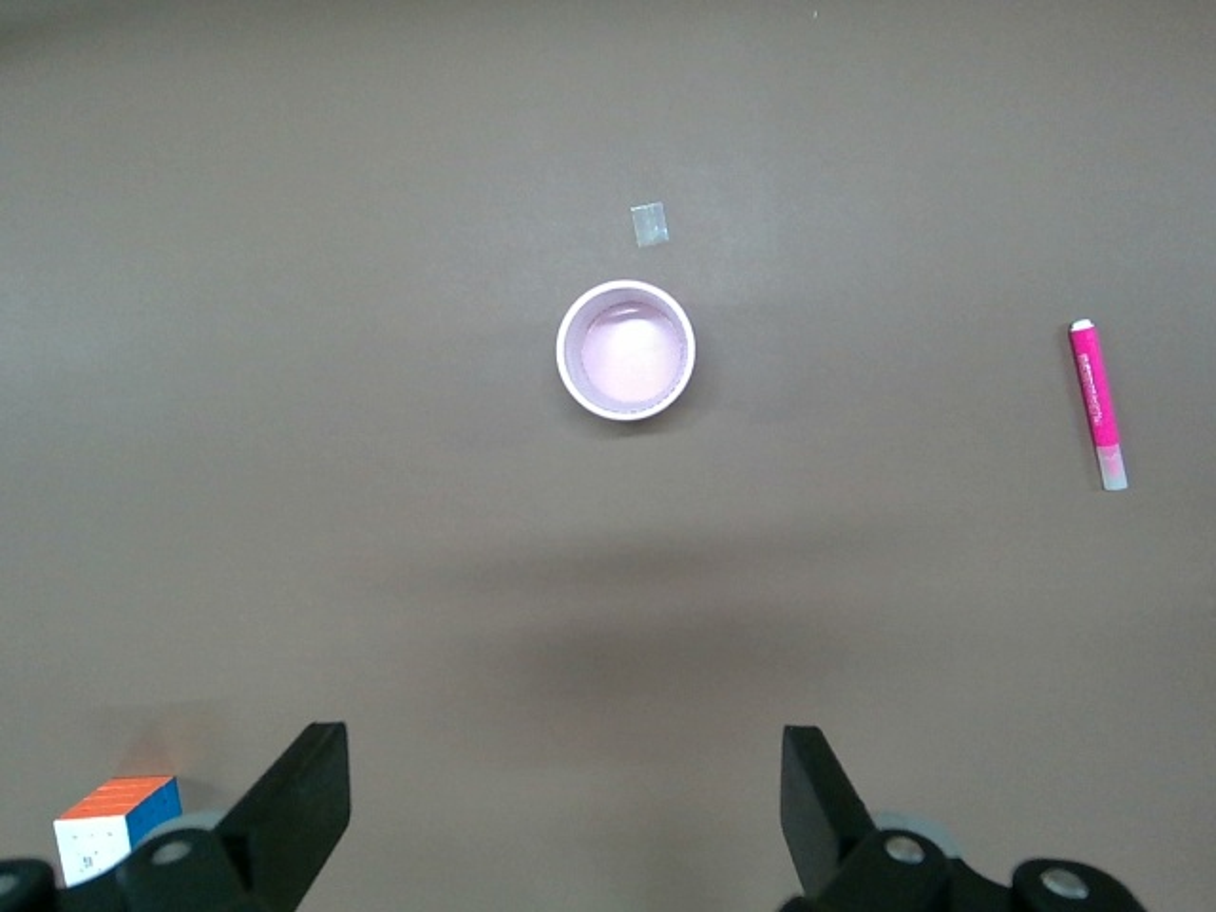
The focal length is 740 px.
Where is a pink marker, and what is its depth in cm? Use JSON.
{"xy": [1099, 403], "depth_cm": 55.1}
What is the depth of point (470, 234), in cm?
56.8
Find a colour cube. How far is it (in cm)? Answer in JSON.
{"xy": [113, 821], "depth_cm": 58.0}
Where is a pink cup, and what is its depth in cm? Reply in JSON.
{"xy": [627, 350], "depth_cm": 56.8}
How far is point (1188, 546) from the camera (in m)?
0.566
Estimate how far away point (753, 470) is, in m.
0.577
